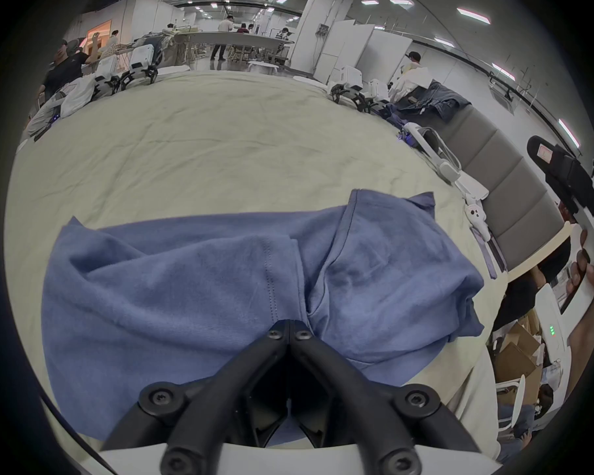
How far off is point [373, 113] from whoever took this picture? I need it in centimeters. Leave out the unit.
72.3
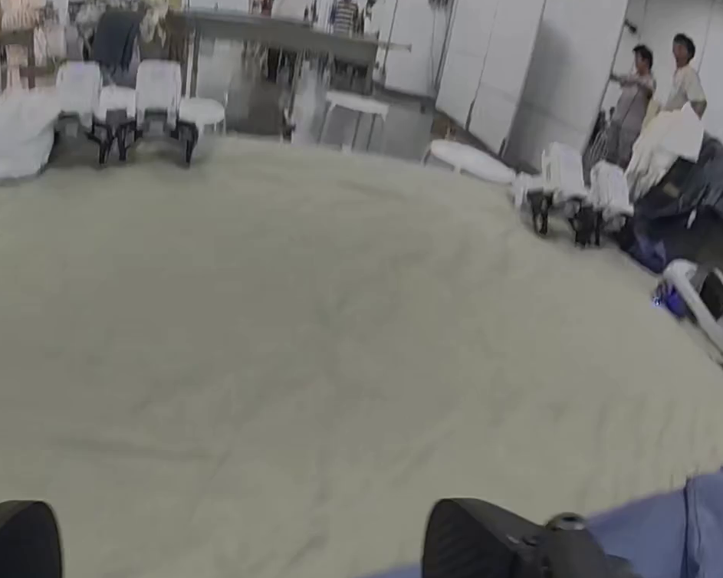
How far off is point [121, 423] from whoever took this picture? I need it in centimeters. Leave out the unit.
27.3
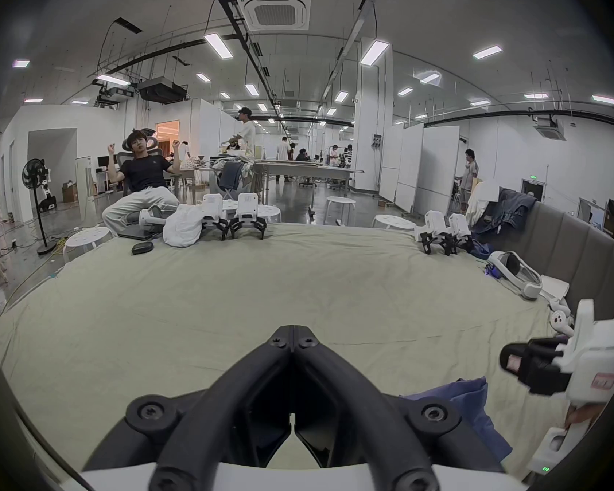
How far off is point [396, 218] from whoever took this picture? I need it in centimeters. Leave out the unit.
149.9
